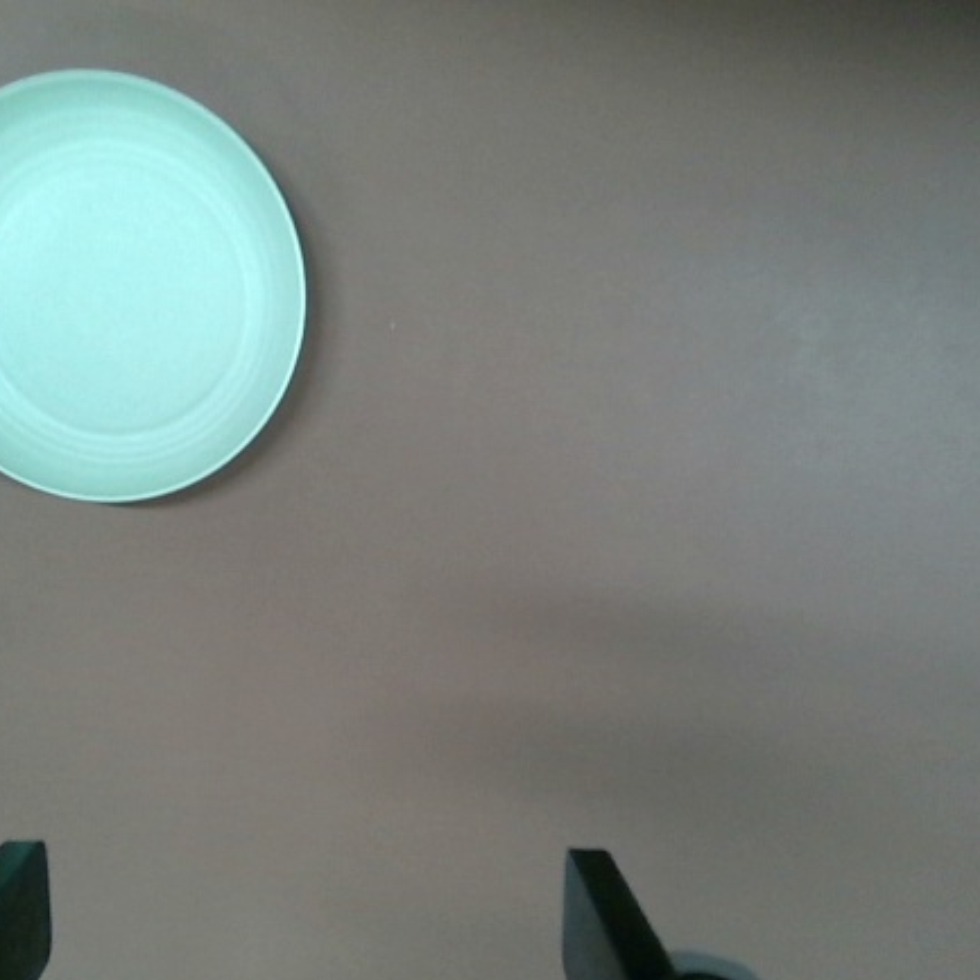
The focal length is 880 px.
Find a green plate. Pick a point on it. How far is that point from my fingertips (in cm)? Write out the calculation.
Where the fingertips would meet: pixel (314, 865), depth ≈ 16.4 cm
Green plate: pixel (98, 277), depth ≈ 49.6 cm
Ahead = object depth − fingertip depth = 49.6 − 16.4 = 33.2 cm
Right of the fingertips ≈ -14.5 cm
Down from the fingertips ≈ -21.3 cm
Straight-line distance = √(ahead² + right² + down²) = √(33.2² + (-14.5)² + (-21.3)²) = 42.0 cm
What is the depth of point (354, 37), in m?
0.476
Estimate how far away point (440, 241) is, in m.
0.498
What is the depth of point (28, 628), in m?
0.538
